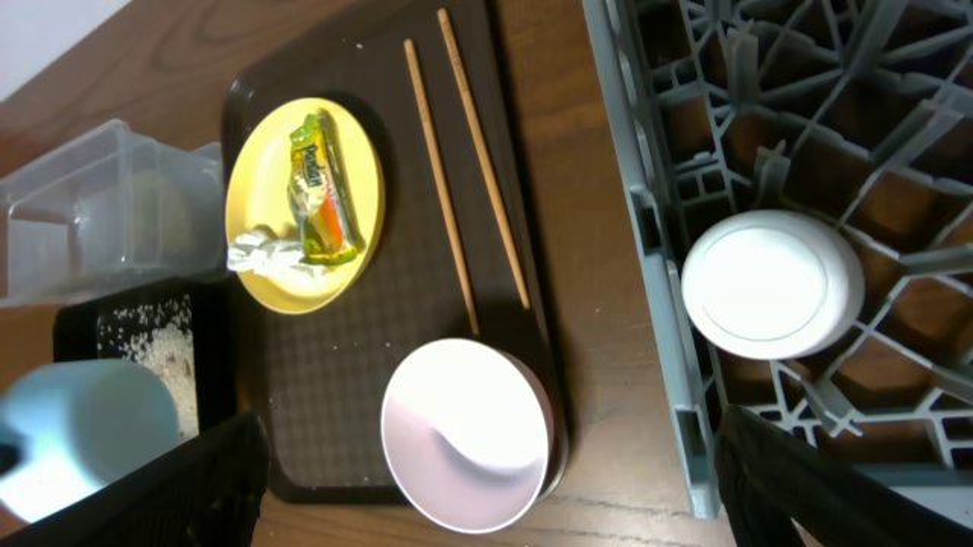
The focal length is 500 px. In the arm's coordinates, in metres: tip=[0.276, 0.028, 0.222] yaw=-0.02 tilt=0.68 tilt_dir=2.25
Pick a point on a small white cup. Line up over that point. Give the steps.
Small white cup: at (771, 271)
Going straight down, the gripper lands at: (660, 354)
Error right in the picture ≈ 0.056 m
Error up in the picture ≈ 0.043 m
Picture right, in the arm's axes = (cos(yaw), sin(yaw)) = (cos(-0.02), sin(-0.02)) = (1.000, -0.020)
Picture up, in the arm's axes = (-sin(yaw), cos(yaw)) = (0.020, 1.000)
Move = error right × picture right + error up × picture up = 0.056 × (1.000, -0.020) + 0.043 × (0.020, 1.000) = (0.057, 0.042) m
Target = tip + move = (0.276, 0.028) + (0.057, 0.042) = (0.333, 0.070) m
Distance to move = √(0.057² + 0.042²) = 0.071 m
Lined up already (within 0.02 m)? 0.071 ≥ 0.02, so no
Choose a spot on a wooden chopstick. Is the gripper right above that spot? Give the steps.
Wooden chopstick: at (502, 213)
Going straight down, the gripper lands at: (660, 354)
Error right in the picture ≈ -0.102 m
Error up in the picture ≈ 0.094 m
Picture right, in the arm's axes = (cos(yaw), sin(yaw)) = (cos(-0.02), sin(-0.02)) = (1.000, -0.020)
Picture up, in the arm's axes = (-sin(yaw), cos(yaw)) = (0.020, 1.000)
Move = error right × picture right + error up × picture up = -0.102 × (1.000, -0.020) + 0.094 × (0.020, 1.000) = (-0.100, 0.096) m
Target = tip + move = (0.276, 0.028) + (-0.100, 0.096) = (0.176, 0.124) m
Distance to move = √((-0.100)² + 0.096²) = 0.139 m
Lined up (within 0.02 m)? 0.139 ≥ 0.02, so no
